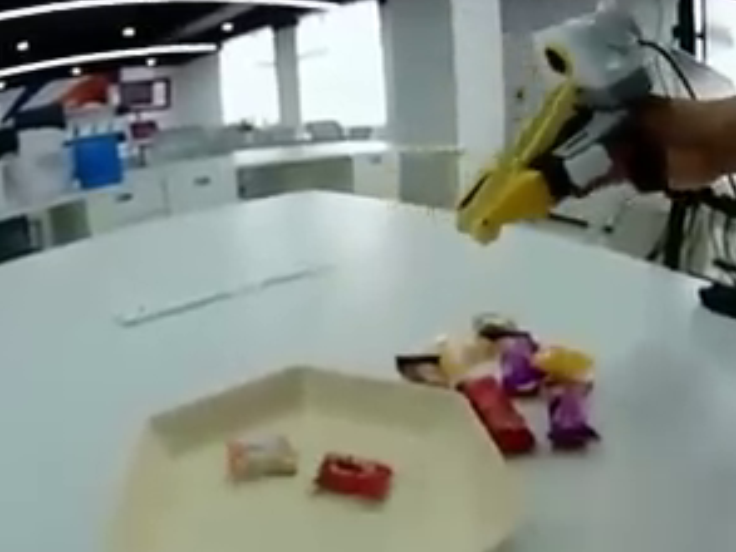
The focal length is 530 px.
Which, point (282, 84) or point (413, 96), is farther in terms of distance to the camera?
point (282, 84)

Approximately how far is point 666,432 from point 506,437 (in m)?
0.138

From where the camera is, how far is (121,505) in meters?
0.214

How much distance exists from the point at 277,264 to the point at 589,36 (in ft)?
1.703

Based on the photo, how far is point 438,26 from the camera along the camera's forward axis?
4.188 metres

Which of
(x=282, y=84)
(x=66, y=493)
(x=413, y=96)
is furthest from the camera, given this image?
(x=282, y=84)

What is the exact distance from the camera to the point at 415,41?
4.395 m

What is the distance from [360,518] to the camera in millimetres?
253

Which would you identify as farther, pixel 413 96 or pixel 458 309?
pixel 413 96

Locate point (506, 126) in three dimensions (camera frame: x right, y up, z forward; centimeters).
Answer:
(135.9, 150.5, 497.4)

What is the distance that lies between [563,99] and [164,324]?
0.439 metres

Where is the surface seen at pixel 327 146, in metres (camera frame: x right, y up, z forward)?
(-0.263, 0.938, 3.749)

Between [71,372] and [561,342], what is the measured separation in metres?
0.462

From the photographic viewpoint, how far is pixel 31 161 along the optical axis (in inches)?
82.66

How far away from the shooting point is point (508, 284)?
0.654 m

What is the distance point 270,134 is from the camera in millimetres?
4535

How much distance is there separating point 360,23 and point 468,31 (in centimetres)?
171.4

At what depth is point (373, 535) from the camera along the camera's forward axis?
241 mm

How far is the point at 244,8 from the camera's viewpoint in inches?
233.68

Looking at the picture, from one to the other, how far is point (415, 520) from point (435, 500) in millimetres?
20

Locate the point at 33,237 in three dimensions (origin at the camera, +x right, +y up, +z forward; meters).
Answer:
(-2.094, 0.360, 2.930)

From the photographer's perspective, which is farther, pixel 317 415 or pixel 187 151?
pixel 187 151

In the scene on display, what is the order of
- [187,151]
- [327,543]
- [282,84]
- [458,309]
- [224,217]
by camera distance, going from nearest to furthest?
[327,543], [458,309], [224,217], [187,151], [282,84]
